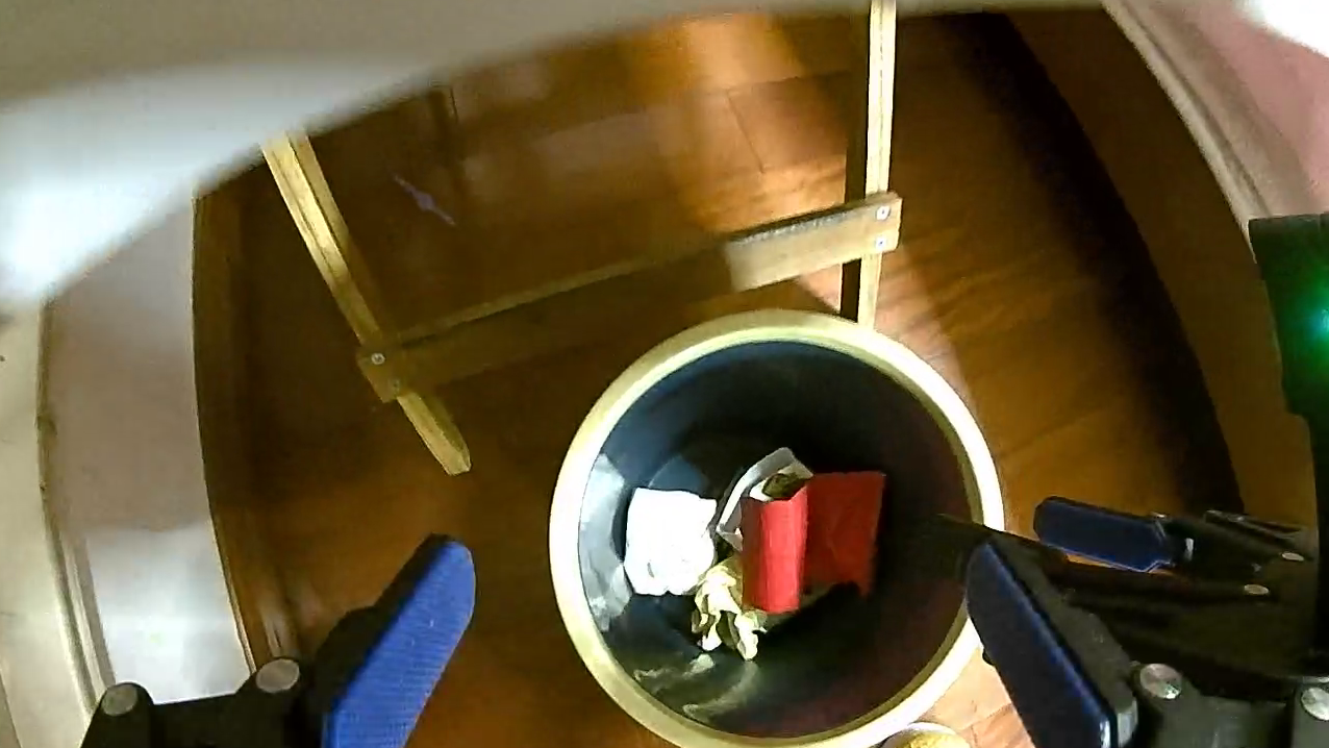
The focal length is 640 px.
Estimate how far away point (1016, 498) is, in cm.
57.9
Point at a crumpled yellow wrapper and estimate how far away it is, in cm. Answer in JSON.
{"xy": [726, 613], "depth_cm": 47.2}
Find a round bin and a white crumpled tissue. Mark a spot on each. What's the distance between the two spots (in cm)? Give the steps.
Round bin: at (777, 741), depth: about 28.5 cm
White crumpled tissue: at (668, 539), depth: about 48.6 cm
Gap in the image plane: about 8.7 cm
Depth gap = 48.6 - 28.5 = 20.1 cm
Straight-line distance = sqrt(gap in the image plane^2 + depth gap^2) = sqrt(8.7^2 + 20.1^2) = 21.9 cm
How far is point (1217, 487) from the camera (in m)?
0.60
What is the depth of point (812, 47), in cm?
70.8
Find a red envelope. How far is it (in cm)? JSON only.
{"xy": [813, 535], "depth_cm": 46.1}
